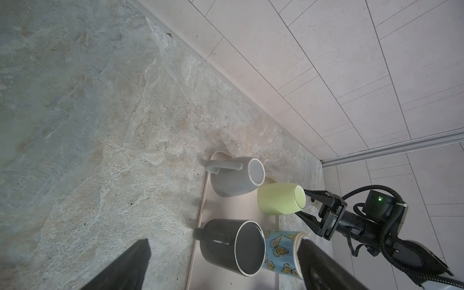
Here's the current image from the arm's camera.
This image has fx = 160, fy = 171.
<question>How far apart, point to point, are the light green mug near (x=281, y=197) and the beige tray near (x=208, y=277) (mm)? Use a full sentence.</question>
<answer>The actual distance between the light green mug near (x=281, y=197) and the beige tray near (x=208, y=277) is close to 234 mm.</answer>
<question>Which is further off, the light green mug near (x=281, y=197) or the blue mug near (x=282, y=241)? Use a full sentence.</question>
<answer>In this photo, of the light green mug near (x=281, y=197) and the blue mug near (x=282, y=241), the more distant one is the light green mug.</answer>
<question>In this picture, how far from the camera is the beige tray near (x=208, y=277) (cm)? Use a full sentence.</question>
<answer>Looking through the camera, the beige tray near (x=208, y=277) is about 31.2 cm away.</answer>
